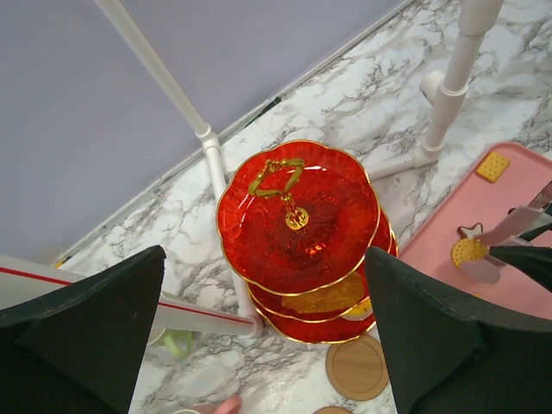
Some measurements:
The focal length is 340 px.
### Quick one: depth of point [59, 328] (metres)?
0.079 m

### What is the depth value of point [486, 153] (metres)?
0.541 m

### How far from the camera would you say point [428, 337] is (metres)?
0.087 m

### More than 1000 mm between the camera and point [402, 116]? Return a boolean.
false

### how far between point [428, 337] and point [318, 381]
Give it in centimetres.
45.8 cm

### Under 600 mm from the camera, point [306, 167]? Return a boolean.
true

